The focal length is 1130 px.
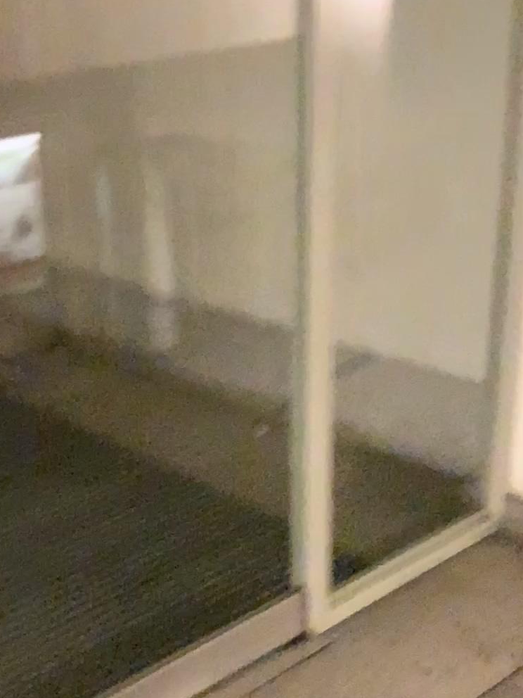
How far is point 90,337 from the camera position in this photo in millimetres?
4073

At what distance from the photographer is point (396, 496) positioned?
116 inches

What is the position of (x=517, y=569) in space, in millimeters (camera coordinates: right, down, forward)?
(588, 509, 2626)

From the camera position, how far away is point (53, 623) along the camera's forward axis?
2422 mm

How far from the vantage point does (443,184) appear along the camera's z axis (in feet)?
9.30

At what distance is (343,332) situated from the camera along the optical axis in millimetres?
3139

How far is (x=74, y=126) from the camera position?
3855 mm

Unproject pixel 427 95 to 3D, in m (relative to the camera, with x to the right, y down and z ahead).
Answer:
(0.39, -0.60, 2.82)

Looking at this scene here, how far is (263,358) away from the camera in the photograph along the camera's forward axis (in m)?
3.48

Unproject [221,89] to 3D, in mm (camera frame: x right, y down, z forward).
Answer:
(-117, -743, 3343)

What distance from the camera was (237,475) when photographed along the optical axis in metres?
3.10

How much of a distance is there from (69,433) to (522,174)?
5.21 ft

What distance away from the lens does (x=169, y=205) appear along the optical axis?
3.60 metres
